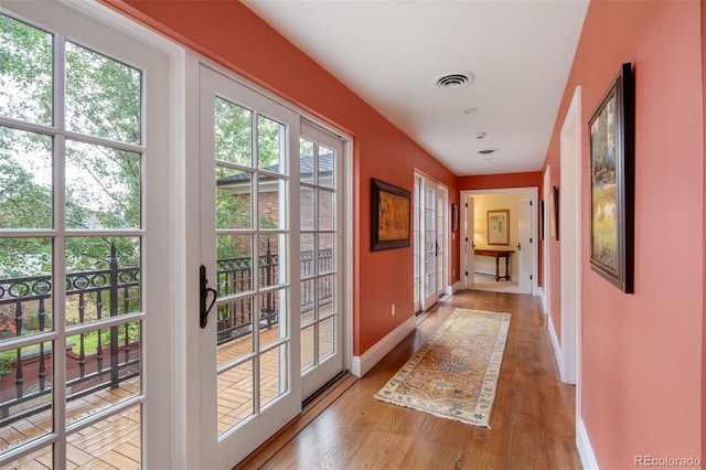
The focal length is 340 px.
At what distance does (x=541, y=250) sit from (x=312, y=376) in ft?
17.8

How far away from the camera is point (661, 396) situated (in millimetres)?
870

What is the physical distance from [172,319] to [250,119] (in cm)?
108

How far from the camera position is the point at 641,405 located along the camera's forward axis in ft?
3.33

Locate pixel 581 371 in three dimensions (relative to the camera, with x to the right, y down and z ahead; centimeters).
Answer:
(126, 75, 187)

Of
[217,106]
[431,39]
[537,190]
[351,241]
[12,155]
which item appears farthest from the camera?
[537,190]

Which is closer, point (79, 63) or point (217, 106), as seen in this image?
point (79, 63)

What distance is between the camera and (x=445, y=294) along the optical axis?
634 centimetres

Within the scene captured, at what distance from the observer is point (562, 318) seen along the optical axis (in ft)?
9.50

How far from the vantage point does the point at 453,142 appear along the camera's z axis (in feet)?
14.2

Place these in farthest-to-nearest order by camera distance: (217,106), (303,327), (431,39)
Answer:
(303,327)
(431,39)
(217,106)

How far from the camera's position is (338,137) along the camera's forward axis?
109 inches

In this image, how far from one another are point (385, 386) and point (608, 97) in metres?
2.32

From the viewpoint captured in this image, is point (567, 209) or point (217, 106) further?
point (567, 209)

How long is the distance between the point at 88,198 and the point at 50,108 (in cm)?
30

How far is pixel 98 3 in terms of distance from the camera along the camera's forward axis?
1172 mm

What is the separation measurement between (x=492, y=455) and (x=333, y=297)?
145 cm

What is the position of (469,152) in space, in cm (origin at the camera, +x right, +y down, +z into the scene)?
(166, -118, 486)

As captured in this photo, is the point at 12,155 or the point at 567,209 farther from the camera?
the point at 567,209

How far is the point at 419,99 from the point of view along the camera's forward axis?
9.56 feet

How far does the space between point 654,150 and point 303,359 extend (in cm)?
221

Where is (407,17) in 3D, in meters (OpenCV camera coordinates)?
(0.29, -1.14, 1.78)

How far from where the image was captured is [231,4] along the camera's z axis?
5.33ft
